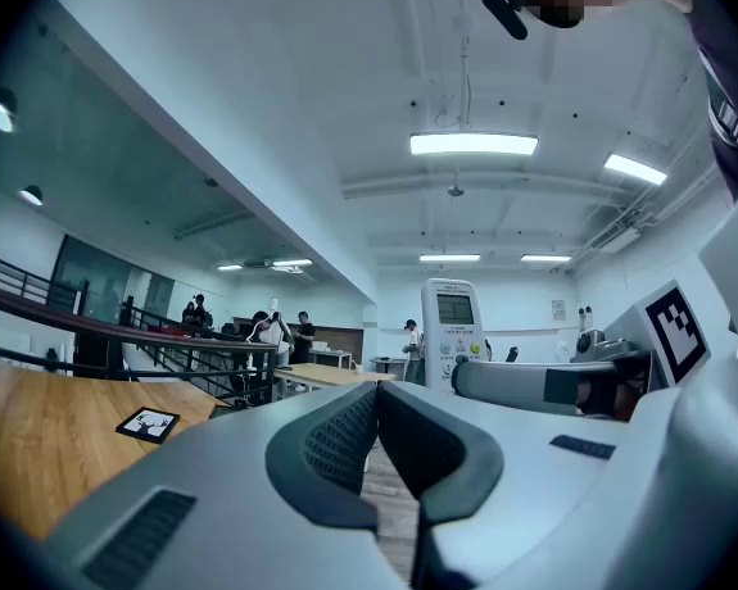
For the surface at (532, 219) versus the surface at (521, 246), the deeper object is the surface at (521, 246).
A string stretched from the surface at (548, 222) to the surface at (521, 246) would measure 88 cm.
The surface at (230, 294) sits 666 cm from the camera.
